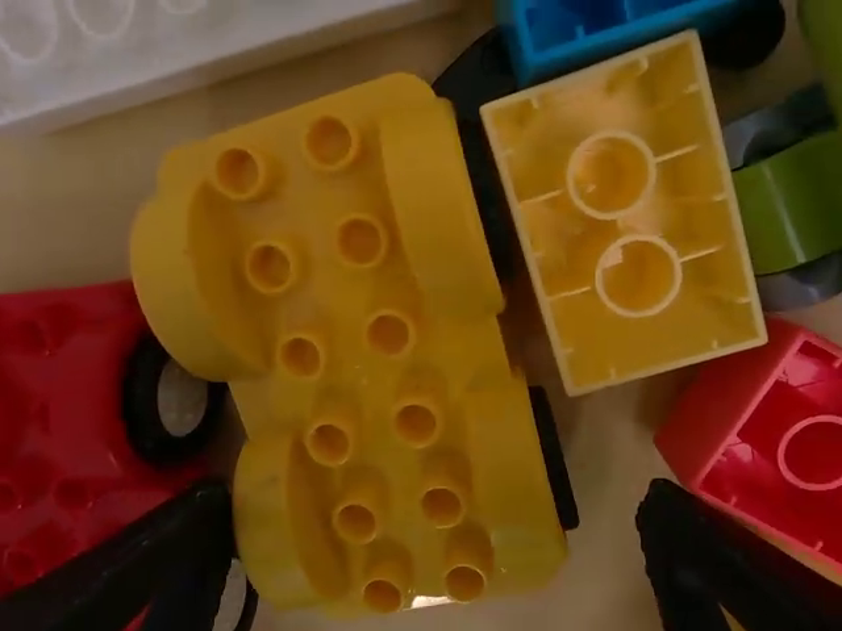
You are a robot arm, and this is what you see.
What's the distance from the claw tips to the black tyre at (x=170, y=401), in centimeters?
5.6 centimeters
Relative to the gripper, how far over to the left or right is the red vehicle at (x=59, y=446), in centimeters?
left: 6.9 centimeters
